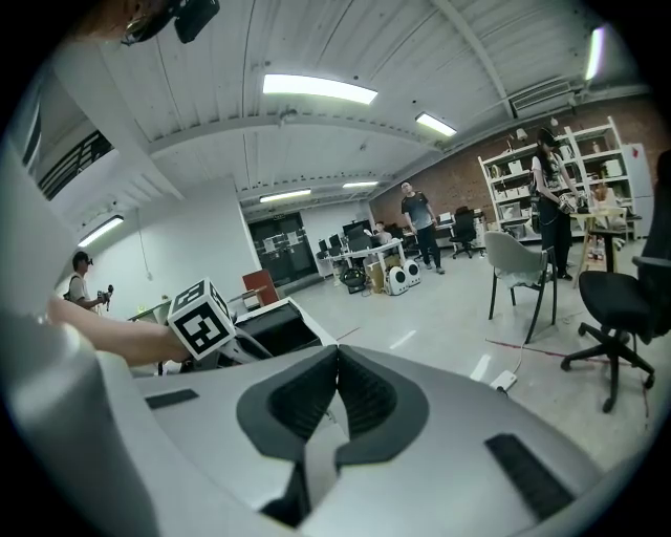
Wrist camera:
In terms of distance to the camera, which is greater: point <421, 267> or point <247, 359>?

point <421, 267>

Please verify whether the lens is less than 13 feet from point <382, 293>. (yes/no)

Yes

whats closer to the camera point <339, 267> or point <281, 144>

point <281, 144>

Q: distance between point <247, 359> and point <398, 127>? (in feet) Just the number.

13.2

